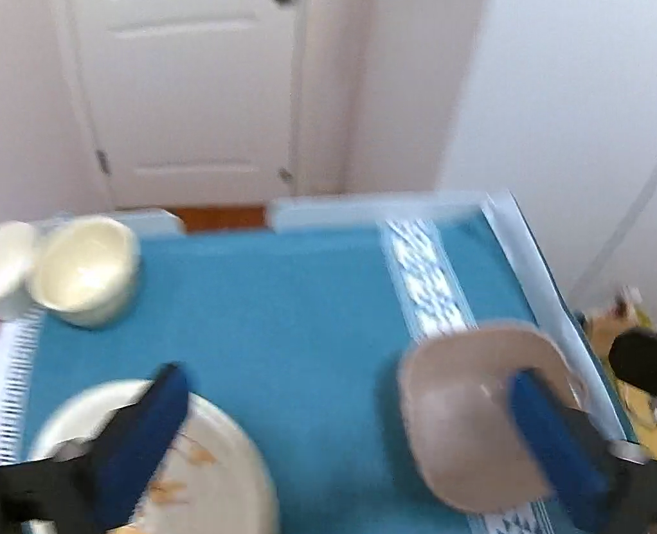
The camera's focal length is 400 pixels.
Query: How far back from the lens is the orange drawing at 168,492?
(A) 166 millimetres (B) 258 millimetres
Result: B
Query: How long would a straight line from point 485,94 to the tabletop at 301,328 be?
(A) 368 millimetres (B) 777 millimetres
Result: A
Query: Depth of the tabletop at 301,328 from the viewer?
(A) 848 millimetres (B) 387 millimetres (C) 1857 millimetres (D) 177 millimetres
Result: B
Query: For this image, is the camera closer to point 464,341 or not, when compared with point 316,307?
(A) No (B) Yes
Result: B
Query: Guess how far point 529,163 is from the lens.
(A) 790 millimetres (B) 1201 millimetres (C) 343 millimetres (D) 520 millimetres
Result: D
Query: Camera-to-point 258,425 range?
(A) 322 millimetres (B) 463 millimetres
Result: A
